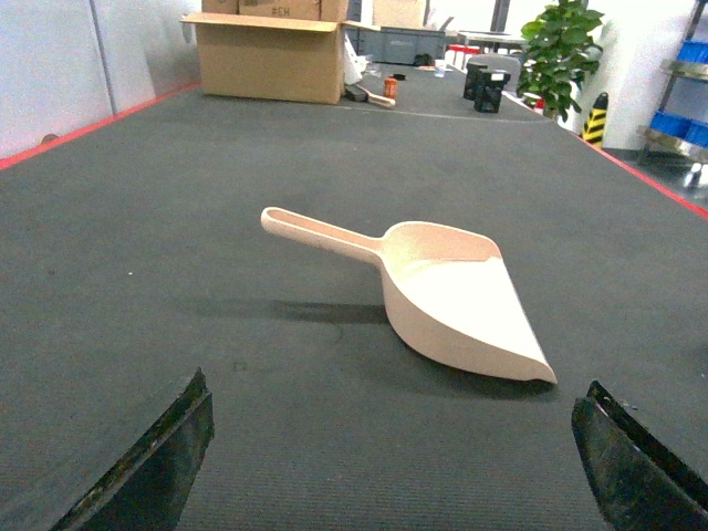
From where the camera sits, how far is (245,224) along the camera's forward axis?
66.4 cm

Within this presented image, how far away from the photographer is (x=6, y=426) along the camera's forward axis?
33.7 centimetres

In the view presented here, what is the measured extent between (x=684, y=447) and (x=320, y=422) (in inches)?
12.20

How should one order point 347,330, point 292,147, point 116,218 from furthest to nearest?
point 292,147, point 116,218, point 347,330

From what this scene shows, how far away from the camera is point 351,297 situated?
0.509 metres

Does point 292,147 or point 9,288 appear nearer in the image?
point 9,288

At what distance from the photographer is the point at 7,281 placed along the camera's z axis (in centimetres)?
49.9

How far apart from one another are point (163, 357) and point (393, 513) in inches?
9.67

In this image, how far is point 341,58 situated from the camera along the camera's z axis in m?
1.562

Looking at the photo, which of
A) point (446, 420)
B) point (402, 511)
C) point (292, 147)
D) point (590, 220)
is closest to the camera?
point (402, 511)

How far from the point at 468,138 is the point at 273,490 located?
112.1cm

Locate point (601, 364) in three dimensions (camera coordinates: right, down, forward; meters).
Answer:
(0.233, 0.087, 0.437)

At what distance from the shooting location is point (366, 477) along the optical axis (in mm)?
321

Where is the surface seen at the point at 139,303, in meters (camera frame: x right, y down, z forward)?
(-0.240, 0.029, 0.477)

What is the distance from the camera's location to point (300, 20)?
4.627 feet

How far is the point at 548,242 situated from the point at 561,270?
88 mm

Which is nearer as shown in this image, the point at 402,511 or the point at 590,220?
the point at 402,511

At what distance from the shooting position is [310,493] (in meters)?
0.308

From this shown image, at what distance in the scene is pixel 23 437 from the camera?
32.9 centimetres

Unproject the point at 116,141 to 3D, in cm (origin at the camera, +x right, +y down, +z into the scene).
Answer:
(-55.2, -30.3, 99.0)

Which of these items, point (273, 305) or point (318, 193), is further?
point (318, 193)

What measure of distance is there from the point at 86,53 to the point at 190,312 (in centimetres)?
95.1

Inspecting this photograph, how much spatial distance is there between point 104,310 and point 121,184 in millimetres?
400
